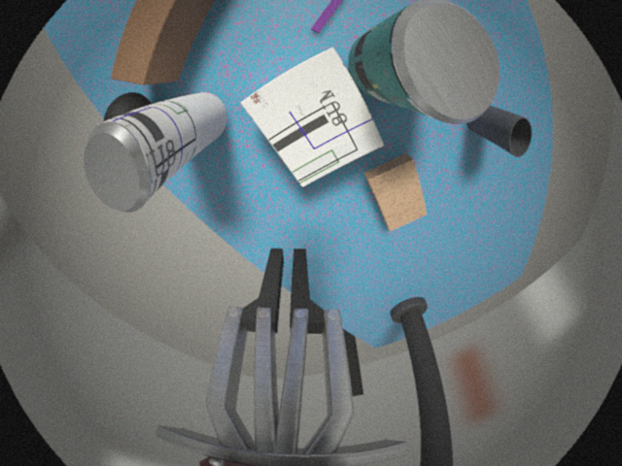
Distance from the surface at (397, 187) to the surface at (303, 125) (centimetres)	12.8
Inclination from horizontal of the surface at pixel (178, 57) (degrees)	90
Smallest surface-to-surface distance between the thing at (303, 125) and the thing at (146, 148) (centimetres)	3.0
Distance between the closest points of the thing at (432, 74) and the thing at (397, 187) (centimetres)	6.0
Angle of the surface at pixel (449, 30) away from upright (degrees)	90
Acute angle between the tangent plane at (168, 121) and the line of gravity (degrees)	0
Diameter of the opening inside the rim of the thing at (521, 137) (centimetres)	4.0
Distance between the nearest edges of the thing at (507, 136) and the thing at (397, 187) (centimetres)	9.1
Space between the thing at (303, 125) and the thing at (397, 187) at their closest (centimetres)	4.3
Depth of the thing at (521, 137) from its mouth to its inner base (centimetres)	6.6
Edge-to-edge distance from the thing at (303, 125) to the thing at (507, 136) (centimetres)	12.7
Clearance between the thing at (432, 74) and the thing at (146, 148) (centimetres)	11.9
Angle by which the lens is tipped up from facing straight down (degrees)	40
